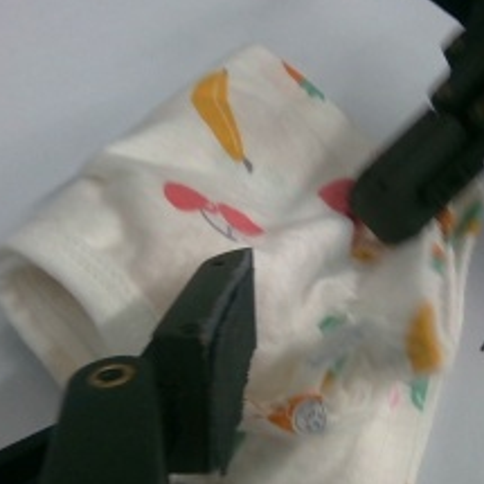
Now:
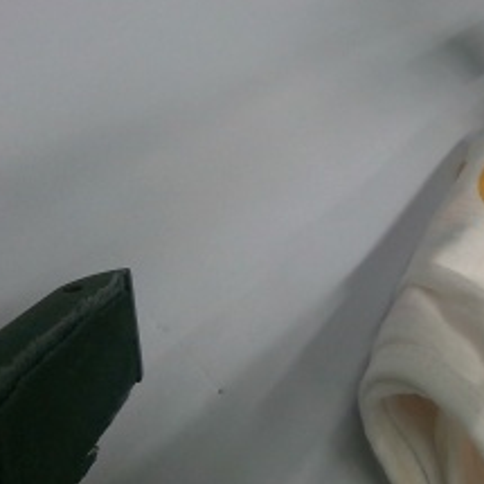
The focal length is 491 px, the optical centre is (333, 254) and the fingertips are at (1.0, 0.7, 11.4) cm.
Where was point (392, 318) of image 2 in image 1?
[48, 206]
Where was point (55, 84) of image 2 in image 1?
out of view
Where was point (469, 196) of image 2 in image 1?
[178, 98]
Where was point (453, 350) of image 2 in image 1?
[83, 219]
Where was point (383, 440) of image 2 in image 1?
[25, 312]
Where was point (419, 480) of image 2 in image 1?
[73, 342]
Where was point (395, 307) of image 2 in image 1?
[58, 199]
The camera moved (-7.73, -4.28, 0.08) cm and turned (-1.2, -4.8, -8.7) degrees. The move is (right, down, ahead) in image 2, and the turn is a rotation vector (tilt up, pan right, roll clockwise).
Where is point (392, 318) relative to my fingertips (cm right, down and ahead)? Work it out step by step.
In image 1: (48, 206)
Lens distortion: small
Without the rotation = (48, 206) rotated by (1.2, 4.8, 8.7) degrees = (110, 160)
Disparity in x = 110 − 392 = -282 px
Pixels from centre = 110 − 333 = -223 px
Depth = (focal length × move right − pixels from centre × move ahead) / disparity = (491 × (-7.73) − (-223) × 0.08) / (-282) = (-3795.43 − (-17.84)) / (-282) = -3777.59 / (-282) = 13.4 cm
Right of the camera = (x − centre x) × depth / focal length = (392 − 333) × 13.4 / 491 = 1.6 cm
Down from the camera = (y − centre y) × depth / focal length = (318 − 254) × 13.4 / 491 = 1.7 cm
Offset = (right, down, depth) − fingertips = (1.6, 1.7, 13.4) − (1.0, 0.7, 11.4) = (0.6, 1.0, 2.0) cm
Would the fingertips close on that exact spot? no
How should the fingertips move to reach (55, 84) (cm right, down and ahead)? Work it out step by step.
In image 1: out of view, so can't triangulate
Estimated depth ≈ 14.3 cm
Right of the camera = (x − centre x) × depth / focal length = (55 − 333) × 14.3 / 491 = -8.1 cm
Down from the camera = (y − centre y) × depth / focal length = (84 − 254) × 14.3 / 491 = -5.0 cm
Offset = (right, down, depth) − fingertips = (-8.1, -5.0, 14.3) − (1.0, 0.7, 11.4) = (-9.1, -5.7, 2.9) cm
Would the fingertips close on that exact spot? no
